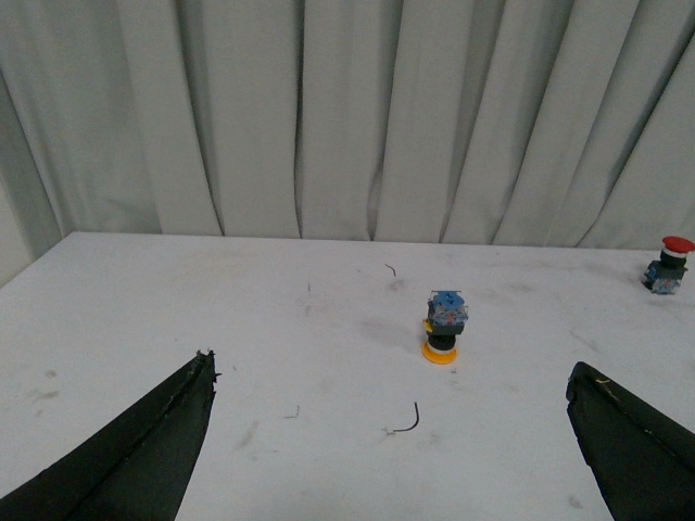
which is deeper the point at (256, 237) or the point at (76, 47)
The point at (256, 237).
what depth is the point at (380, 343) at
About 491 millimetres.
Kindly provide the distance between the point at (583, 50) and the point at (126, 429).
About 614 millimetres.
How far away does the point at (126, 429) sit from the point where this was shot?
About 72 millimetres.
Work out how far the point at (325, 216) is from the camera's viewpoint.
About 668 millimetres.
